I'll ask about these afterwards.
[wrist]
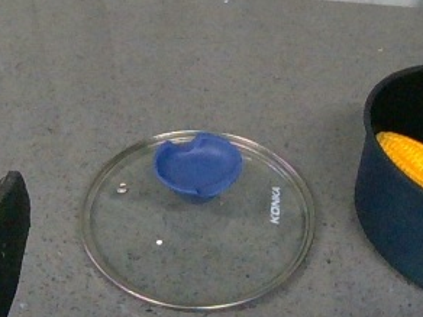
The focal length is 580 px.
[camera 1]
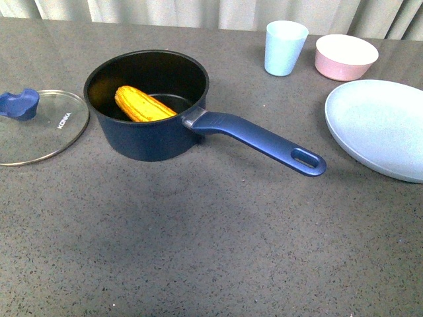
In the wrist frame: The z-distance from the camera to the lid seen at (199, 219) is 42.2 centimeters.
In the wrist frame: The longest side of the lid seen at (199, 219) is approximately 17.0 centimeters.
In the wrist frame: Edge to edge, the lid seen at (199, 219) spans 12.1 centimeters.
